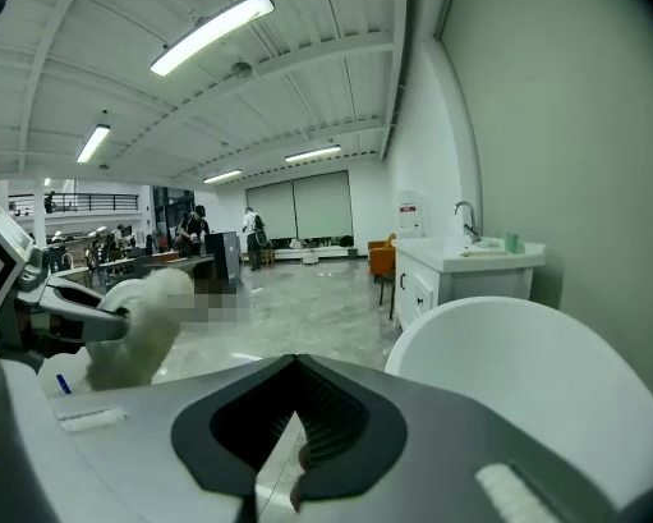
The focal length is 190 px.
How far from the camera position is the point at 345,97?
2247 mm

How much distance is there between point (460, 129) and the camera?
3.565ft

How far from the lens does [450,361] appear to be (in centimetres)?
46.5

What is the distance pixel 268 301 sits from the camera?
2436mm

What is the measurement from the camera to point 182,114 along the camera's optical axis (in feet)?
5.37

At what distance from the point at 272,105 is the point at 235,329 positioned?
2911 mm

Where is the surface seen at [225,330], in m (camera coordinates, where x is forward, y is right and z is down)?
(1.674, -0.980, 0.689)

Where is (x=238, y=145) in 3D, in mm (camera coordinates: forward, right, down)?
(3098, -1623, -2240)

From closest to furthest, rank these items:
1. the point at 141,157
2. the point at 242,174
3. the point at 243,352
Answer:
the point at 243,352 → the point at 141,157 → the point at 242,174

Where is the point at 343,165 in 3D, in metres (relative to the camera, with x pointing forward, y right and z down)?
(4.122, 0.412, -2.160)

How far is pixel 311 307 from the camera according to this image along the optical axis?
7.190ft

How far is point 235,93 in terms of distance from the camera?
5.764 ft

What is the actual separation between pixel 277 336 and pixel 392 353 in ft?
4.55

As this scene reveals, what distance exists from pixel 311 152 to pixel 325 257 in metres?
2.43

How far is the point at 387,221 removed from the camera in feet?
14.24

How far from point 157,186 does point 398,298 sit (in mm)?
5073

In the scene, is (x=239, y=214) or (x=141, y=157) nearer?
(x=141, y=157)

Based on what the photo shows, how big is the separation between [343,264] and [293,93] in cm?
338.2

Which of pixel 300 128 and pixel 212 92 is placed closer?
pixel 212 92

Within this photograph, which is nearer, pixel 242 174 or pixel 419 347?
pixel 419 347

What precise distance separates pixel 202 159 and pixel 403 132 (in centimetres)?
377.5

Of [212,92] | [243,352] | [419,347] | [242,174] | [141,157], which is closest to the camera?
[419,347]

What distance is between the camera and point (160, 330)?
5.71 inches
